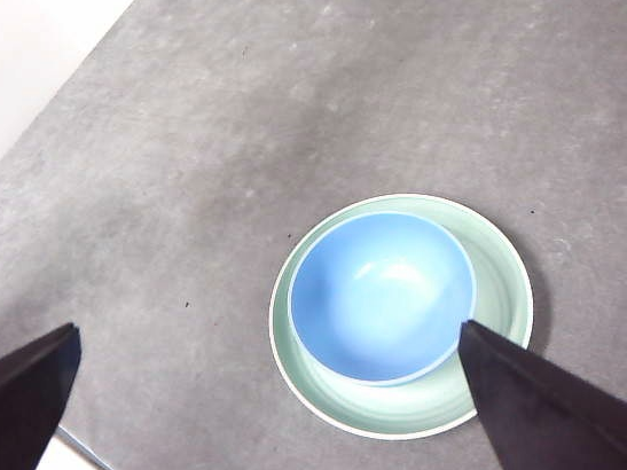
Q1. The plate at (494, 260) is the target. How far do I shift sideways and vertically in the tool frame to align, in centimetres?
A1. 17.1 centimetres to the right, 10.4 centimetres down

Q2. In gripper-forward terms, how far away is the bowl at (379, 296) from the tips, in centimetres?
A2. approximately 26.6 centimetres

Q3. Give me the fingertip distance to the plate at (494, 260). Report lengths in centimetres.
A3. approximately 32.0 centimetres

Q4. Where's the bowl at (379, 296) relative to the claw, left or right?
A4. right

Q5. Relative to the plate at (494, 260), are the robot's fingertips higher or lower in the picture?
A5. lower

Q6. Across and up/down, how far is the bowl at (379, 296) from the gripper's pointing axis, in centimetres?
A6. 9.0 centimetres to the right, 14.4 centimetres down

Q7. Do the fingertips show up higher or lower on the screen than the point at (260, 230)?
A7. lower

